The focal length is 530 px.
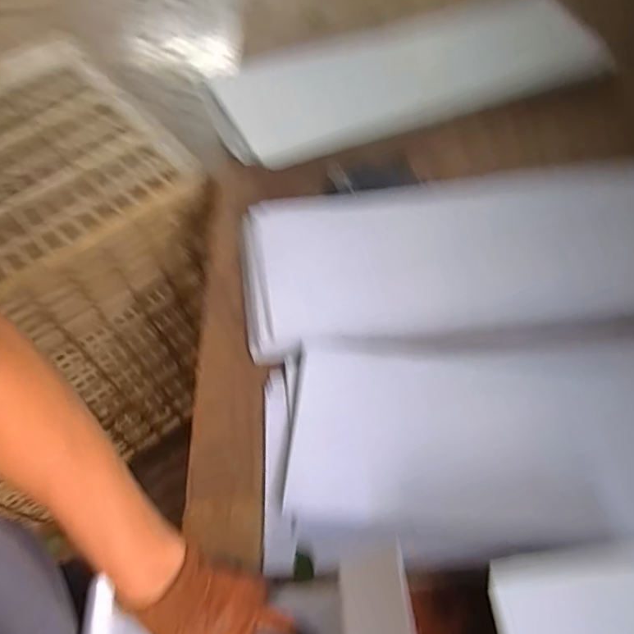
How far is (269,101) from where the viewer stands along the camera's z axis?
3.227 ft

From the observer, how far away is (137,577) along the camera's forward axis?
37.6 cm

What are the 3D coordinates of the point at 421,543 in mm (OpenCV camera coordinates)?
(113, 242, 530)

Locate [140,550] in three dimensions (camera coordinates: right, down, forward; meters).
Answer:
(-0.129, 0.173, 0.379)

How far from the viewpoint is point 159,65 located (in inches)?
102.92

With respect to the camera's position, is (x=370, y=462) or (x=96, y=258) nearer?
(x=370, y=462)

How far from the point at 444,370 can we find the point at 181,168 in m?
0.644

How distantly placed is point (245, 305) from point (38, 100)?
727 millimetres

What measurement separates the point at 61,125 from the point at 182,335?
0.465 m

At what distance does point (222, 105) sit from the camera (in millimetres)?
972

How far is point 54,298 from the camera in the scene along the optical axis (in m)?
0.936

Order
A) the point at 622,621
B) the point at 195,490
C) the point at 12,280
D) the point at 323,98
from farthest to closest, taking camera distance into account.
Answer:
the point at 323,98, the point at 12,280, the point at 195,490, the point at 622,621

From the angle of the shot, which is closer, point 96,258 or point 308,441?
point 308,441

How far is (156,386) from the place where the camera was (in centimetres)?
127.7

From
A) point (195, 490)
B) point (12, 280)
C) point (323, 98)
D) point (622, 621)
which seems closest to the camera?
point (622, 621)

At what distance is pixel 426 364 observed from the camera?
0.649 m

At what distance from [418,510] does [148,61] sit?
2.572m

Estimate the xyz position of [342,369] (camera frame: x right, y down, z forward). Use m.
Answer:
(0.033, 0.068, 0.646)

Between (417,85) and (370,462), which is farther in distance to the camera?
(417,85)

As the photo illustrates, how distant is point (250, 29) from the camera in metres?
1.189

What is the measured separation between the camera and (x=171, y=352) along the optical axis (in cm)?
125.0

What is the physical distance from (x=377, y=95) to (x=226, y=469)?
70.2cm

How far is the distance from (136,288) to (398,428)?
617 mm
